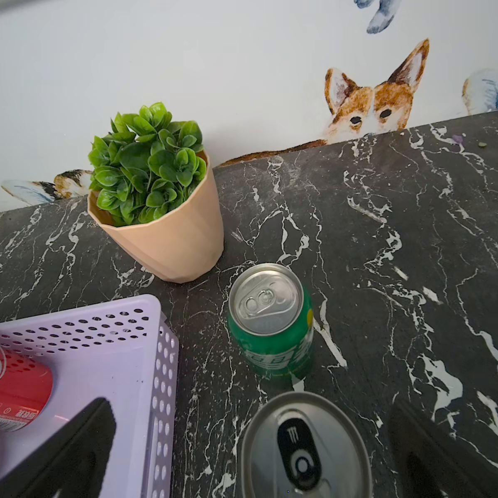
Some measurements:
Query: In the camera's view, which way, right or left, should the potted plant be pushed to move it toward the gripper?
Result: right
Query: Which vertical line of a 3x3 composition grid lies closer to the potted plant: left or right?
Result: left
